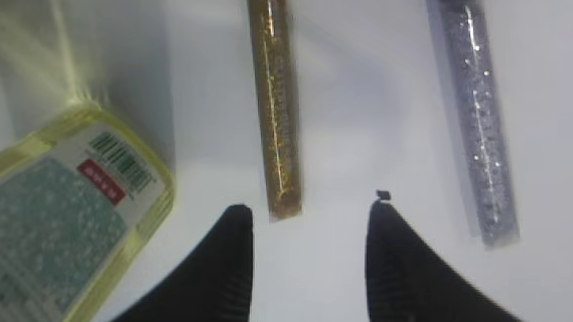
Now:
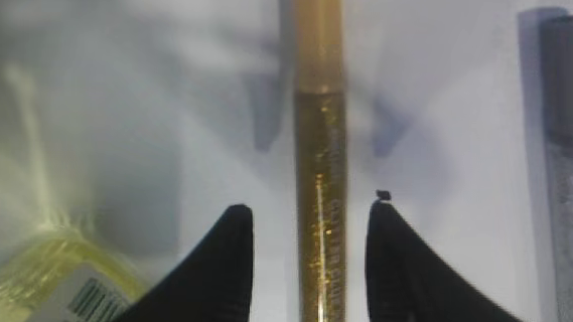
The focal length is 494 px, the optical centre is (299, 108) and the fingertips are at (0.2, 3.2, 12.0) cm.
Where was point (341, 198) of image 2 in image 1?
[285, 57]
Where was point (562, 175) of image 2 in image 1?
[450, 27]
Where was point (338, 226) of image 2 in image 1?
[283, 79]
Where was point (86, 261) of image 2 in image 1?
[102, 122]
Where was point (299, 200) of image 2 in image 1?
[254, 61]
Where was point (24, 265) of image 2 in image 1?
[56, 123]
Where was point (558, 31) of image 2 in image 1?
out of view
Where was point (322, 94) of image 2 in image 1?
out of view
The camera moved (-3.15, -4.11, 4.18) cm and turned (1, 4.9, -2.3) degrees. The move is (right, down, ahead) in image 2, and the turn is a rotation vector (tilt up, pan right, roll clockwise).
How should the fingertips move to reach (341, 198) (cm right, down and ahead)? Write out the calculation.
Same point in image 1: (285, 57)
Lens distortion: small
Without the rotation = (285, 57) rotated by (-1, -4.9, 2.3) degrees = (244, 64)
Parallax in y = 64 − 198 = -134 px
Pixels from centre = 64 − 108 = -44 px
Depth = (focal length × move down − pixels from centre × move ahead) / parallax = (494 × (-4.11) − (-44) × 4.18) / (-134) = (-2030.34 − (-183.92)) / (-134) = -1846.42 / (-134) = 13.8 cm
Right of the camera = (x − centre x) × depth / focal length = (341 − 299) × 13.8 / 494 = 1.2 cm
Down from the camera = (y − centre y) × depth / focal length = (198 − 108) × 13.8 / 494 = 2.5 cm
Offset = (right, down, depth) − fingertips = (1.2, 2.5, 13.8) − (0.2, 3.2, 12.0) = (1.0, -0.7, 1.8) cm
Between the fingers? no
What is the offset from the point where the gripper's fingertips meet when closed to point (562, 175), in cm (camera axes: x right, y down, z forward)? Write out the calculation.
Same point in image 1: (450, 27)
Lens distortion: small
Without the rotation = (450, 27) rotated by (-1, -4.9, 2.3) degrees = (407, 43)
Parallax in x = 407 − 562 = -155 px
Pixels from centre = 407 − 299 = 108 px
Depth = (focal length × move right − pixels from centre × move ahead) / parallax = (494 × (-3.15) − 108 × 4.18) / (-155) = (-1556.1 − 451.44) / (-155) = -2007.54 / (-155) = 13.0 cm
Right of the camera = (x − centre x) × depth / focal length = (562 − 299) × 13.0 / 494 = 6.9 cm
Down from the camera = (y − centre y) × depth / focal length = (175 − 108) × 13.0 / 494 = 1.8 cm
Offset = (right, down, depth) − fingertips = (6.9, 1.8, 13.0) − (0.2, 3.2, 12.0) = (6.7, -1.4, 1.0) cm
Between the fingers? no
